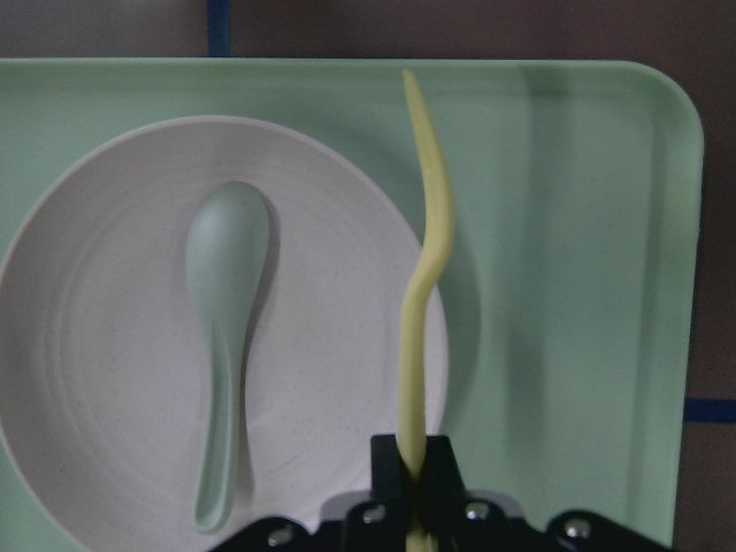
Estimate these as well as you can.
distance from camera to the point at (109, 369) ... 25 centimeters
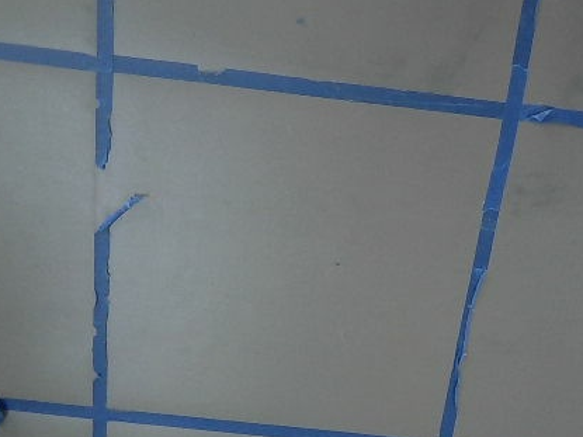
distance from camera to the point at (193, 364) ... 44 centimeters
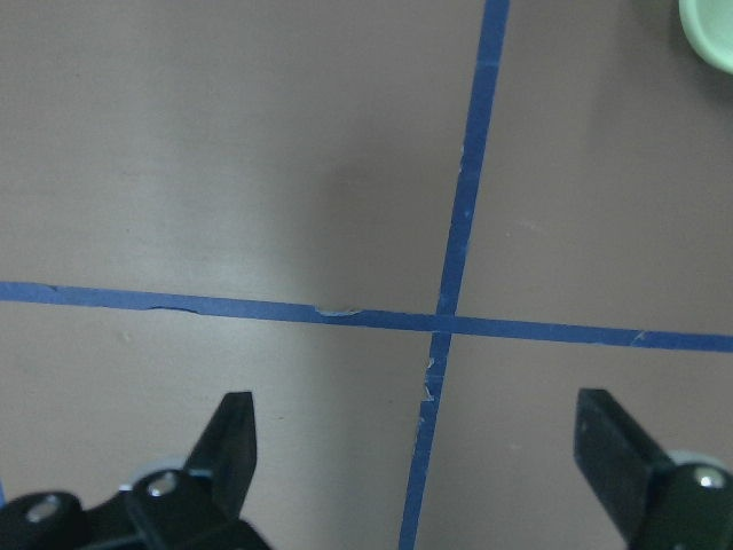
distance from camera to the point at (314, 337) ... 27 centimeters
